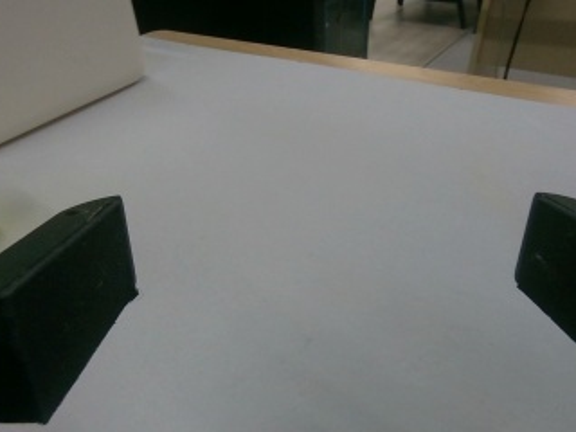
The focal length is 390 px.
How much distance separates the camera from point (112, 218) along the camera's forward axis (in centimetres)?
8.3

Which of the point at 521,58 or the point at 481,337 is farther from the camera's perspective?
the point at 521,58

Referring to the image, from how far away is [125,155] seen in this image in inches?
13.51

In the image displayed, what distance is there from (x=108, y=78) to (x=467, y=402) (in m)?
0.451

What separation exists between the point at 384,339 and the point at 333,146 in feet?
0.614

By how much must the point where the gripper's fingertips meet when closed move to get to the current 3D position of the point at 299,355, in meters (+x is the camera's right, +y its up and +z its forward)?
(-0.006, -0.059, 0.072)

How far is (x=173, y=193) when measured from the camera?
0.968 ft

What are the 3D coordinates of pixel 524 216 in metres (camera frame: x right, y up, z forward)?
(0.152, -0.001, 0.246)

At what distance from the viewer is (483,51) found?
152.8cm

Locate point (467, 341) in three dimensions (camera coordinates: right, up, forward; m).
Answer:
(0.085, -0.059, 0.182)

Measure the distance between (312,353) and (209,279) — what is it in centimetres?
7.5

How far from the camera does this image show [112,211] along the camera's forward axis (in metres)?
0.083

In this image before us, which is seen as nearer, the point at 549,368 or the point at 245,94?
the point at 549,368

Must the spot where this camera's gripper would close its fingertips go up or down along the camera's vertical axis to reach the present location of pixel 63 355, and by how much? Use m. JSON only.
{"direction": "down", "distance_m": 0.017}

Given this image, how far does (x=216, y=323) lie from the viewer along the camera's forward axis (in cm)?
20.2

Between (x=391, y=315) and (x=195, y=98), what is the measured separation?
0.335 meters

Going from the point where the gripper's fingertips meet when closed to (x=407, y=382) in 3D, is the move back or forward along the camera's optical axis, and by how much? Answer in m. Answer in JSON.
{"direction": "forward", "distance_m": 0.057}

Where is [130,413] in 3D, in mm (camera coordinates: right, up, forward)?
(-68, -85, 169)

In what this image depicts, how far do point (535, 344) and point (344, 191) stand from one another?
0.149m

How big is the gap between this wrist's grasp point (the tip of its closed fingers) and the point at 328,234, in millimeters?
135

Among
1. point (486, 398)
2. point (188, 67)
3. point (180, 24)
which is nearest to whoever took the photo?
point (486, 398)

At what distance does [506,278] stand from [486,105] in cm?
22.7

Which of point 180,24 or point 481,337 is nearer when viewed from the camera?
point 481,337

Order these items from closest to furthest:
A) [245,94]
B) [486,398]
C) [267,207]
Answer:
[486,398] → [267,207] → [245,94]

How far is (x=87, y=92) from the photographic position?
42.0 centimetres

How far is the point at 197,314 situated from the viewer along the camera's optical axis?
20.7 centimetres

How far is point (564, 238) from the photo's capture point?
0.076 meters
